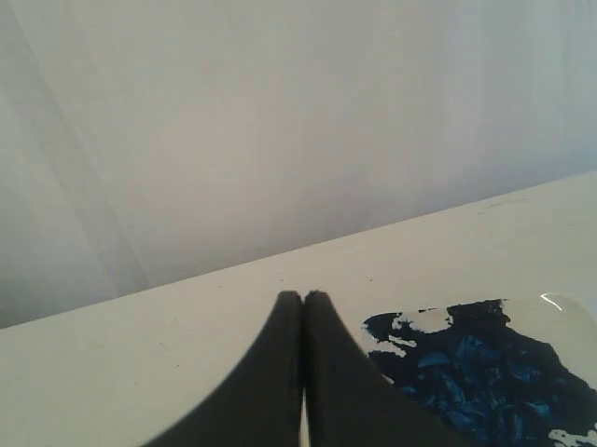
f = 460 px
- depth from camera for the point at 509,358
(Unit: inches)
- That's 17.3 inches.
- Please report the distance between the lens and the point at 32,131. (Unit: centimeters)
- 63.4 centimeters or so.
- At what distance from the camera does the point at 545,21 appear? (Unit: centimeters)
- I'd estimate 67.1 centimeters.
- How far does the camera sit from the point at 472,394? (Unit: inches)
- 16.1 inches, roughly.
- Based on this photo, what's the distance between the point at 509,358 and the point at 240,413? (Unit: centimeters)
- Roughly 44.2 centimeters in a straight line.
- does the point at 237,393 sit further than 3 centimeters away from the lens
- yes
